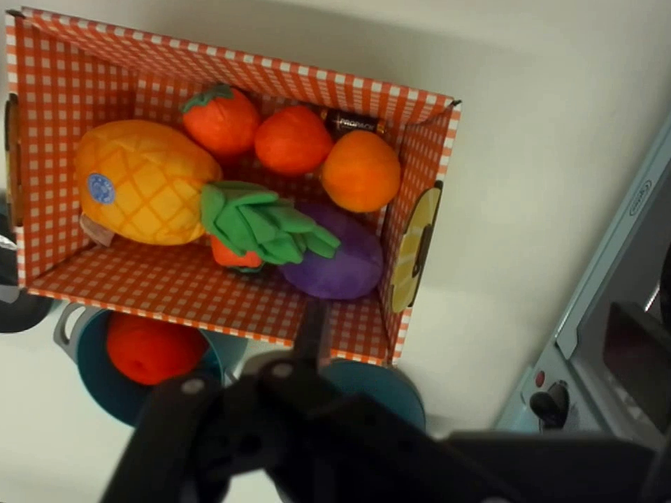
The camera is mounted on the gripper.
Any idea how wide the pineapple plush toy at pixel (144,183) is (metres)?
0.088 m.

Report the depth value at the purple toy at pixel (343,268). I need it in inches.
14.0 in.

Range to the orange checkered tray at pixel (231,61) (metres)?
0.297 m.

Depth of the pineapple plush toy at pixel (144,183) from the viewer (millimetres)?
324 mm.

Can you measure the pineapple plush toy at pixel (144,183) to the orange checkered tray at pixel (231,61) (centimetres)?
9.5 cm.

